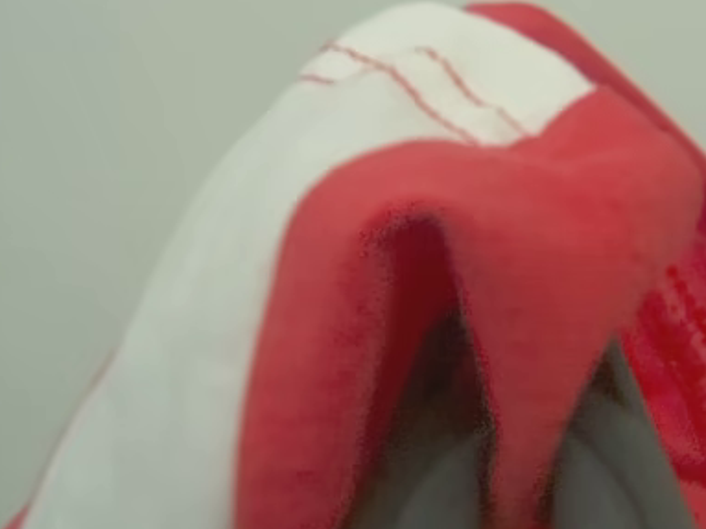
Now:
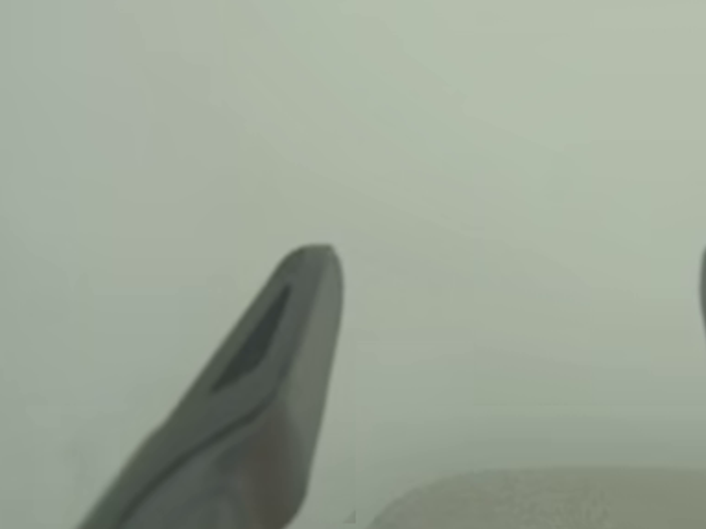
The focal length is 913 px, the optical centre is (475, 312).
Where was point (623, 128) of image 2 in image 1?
out of view
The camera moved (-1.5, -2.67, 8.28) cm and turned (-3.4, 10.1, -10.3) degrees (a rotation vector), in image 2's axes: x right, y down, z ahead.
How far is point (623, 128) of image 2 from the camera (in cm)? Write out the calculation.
Match in image 1: out of view, so can't triangulate
Depth by eye ≈ 64.1 cm
